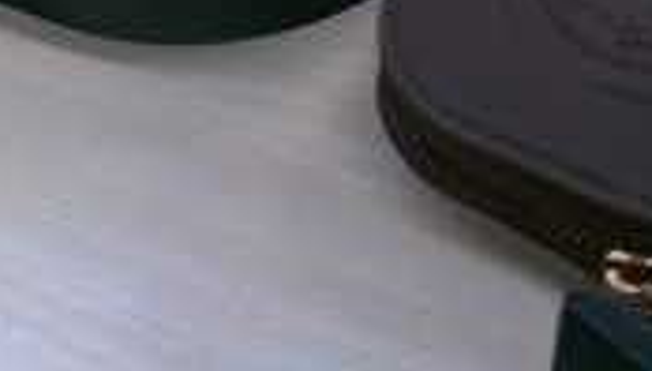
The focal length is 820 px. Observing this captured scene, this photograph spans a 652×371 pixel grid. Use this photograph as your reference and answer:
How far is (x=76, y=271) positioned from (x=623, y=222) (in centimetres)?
10.5

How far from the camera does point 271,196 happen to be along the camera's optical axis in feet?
0.591

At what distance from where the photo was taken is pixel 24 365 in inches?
6.14

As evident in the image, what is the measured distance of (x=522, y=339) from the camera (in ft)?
0.529

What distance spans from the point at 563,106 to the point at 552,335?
0.139 ft

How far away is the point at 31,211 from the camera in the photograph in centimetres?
17.8

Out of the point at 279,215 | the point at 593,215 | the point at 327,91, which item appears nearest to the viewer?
the point at 593,215

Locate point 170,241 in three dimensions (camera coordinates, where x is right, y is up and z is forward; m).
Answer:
(-0.034, -0.012, 0.173)

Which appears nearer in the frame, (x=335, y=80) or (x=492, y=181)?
(x=492, y=181)

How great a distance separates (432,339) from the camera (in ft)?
0.528

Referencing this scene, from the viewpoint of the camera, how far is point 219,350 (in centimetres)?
15.9

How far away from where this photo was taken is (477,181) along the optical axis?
0.546 ft

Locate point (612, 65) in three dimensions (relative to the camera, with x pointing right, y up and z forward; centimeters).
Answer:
(5.1, 2.1, 16.6)

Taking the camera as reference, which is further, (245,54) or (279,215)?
(245,54)

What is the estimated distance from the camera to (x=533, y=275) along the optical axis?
0.169 m

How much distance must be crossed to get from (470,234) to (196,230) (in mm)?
57

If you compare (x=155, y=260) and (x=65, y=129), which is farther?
(x=65, y=129)

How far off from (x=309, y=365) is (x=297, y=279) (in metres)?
0.019

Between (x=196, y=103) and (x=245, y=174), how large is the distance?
2.5 cm

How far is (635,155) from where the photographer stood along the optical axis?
0.155m

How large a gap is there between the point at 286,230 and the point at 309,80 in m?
0.042

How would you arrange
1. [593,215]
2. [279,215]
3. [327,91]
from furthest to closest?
1. [327,91]
2. [279,215]
3. [593,215]

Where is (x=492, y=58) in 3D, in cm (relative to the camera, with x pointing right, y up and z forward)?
(3.1, 2.4, 16.9)
